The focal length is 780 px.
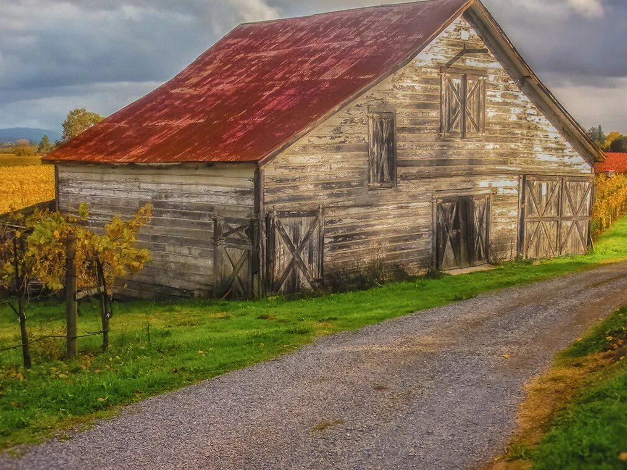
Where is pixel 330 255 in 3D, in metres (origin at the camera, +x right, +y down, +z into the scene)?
(0.40, 0.51, 19.03)

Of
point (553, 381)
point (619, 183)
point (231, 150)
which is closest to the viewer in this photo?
point (553, 381)

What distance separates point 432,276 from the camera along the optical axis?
69.6ft

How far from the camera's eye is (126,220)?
2041cm

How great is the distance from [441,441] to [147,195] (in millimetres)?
12875

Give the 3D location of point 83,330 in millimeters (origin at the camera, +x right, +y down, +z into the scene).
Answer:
(-4245, 1768, 14396)

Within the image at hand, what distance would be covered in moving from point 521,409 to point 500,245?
1480 cm

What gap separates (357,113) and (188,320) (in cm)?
699

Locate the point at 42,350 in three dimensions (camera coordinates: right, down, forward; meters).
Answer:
(-3.98, 1.70, 11.44)

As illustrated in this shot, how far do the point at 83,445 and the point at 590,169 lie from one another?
21.4m

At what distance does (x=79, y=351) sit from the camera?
469 inches

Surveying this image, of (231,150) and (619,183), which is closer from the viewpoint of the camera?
(231,150)

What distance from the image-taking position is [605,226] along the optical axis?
28.1 metres

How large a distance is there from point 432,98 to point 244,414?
46.0ft

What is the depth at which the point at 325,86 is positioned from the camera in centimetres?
2000

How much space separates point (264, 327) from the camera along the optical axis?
1444cm

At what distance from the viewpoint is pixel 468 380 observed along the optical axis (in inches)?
429

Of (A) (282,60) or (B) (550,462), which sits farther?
(A) (282,60)

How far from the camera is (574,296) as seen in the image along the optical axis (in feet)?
55.3

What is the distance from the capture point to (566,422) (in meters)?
8.63

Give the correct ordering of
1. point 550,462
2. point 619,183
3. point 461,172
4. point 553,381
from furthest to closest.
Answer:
point 619,183, point 461,172, point 553,381, point 550,462

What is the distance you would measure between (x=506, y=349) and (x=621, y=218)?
1938cm
